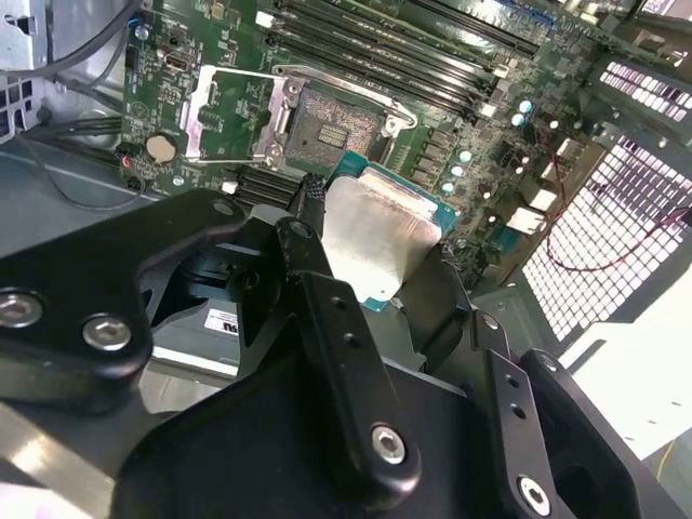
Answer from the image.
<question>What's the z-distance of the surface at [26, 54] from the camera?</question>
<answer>20.0cm.</answer>
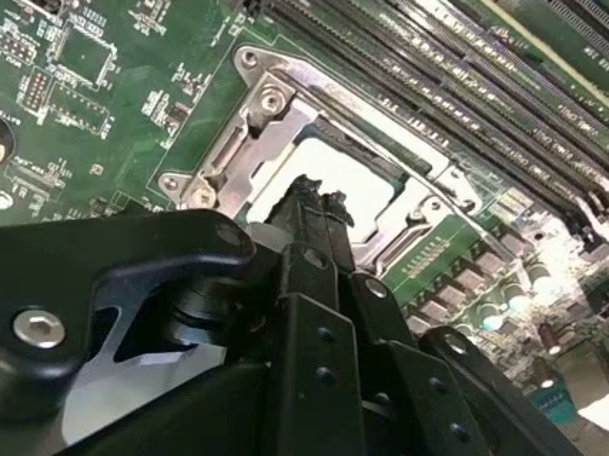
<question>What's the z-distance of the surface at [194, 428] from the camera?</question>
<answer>7.0cm.</answer>
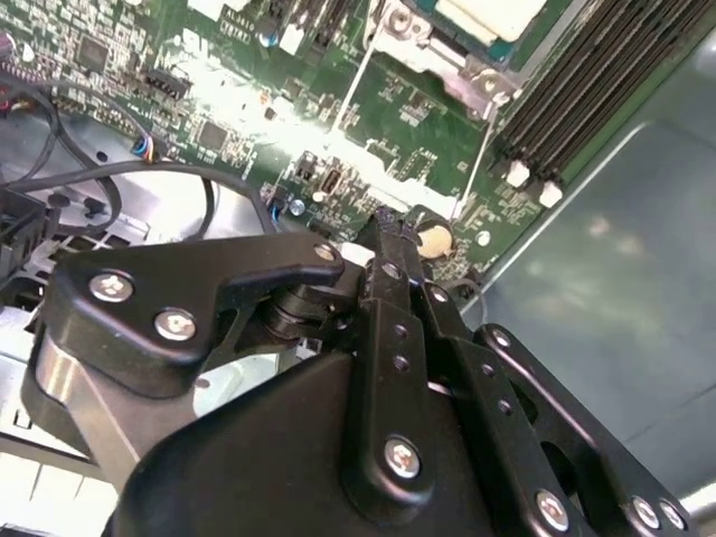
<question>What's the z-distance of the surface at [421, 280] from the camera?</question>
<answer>14.1cm.</answer>
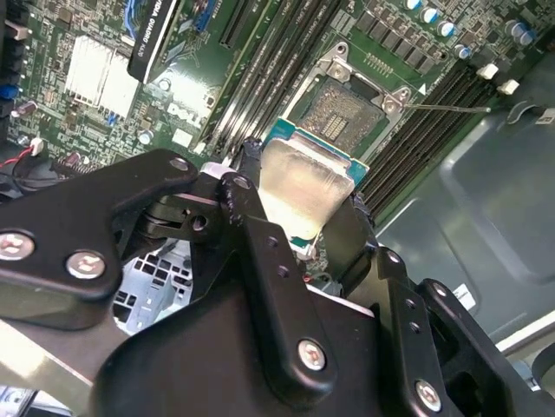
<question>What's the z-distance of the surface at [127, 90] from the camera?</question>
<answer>23.9cm.</answer>
